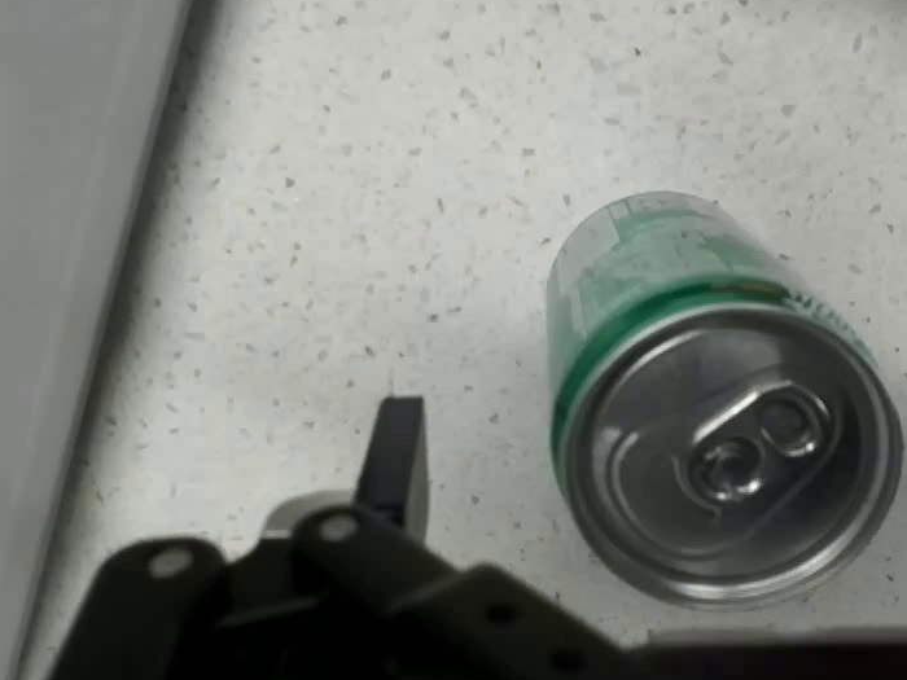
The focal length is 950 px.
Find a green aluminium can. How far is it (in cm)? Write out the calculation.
Position in the image: (728, 438)
Edge pixels: (555, 469), (850, 329)
Size in the image = sqrt((850 - 555)**2 + (469 - 329)**2) = 327 px
Real size ~ 5.2 cm
Distance = focal length * real size / size in the image = 950 * 5.2 / 327 = 15.1 cm
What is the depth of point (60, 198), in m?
0.243
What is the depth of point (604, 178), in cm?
24.2
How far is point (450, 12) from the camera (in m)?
0.231
